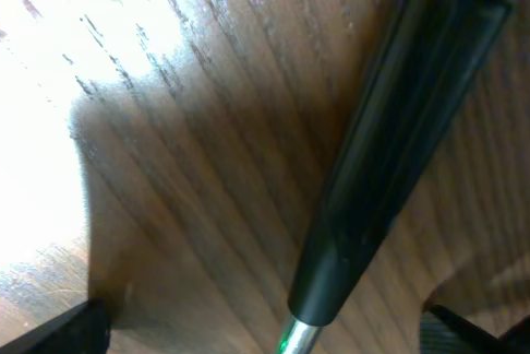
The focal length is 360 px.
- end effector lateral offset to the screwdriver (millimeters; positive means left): -25
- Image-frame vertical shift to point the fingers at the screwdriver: up
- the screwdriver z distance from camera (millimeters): 53
